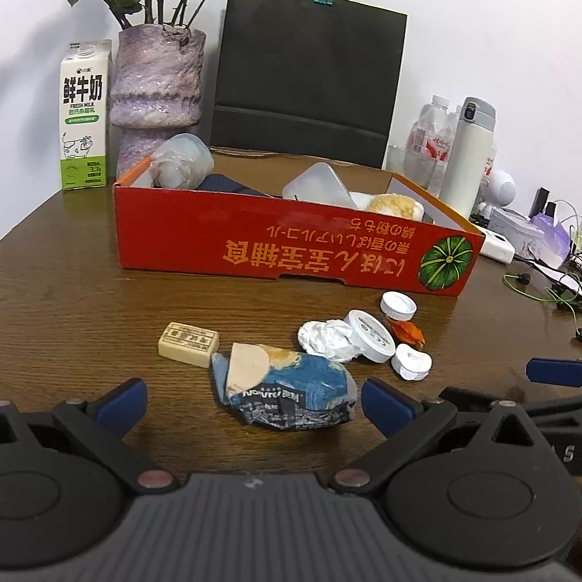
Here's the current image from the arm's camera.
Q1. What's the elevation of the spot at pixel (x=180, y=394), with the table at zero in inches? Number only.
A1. 0.0

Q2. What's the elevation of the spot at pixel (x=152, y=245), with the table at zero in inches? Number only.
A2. 1.1

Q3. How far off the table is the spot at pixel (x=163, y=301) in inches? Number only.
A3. 0.0

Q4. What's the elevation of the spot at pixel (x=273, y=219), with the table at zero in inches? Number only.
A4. 2.2

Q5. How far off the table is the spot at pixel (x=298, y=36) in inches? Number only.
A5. 9.7

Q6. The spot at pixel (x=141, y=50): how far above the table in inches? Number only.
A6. 8.1

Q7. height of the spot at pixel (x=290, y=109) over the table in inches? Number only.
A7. 5.3

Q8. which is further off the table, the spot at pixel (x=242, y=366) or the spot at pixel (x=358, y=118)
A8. spot at pixel (x=358, y=118)

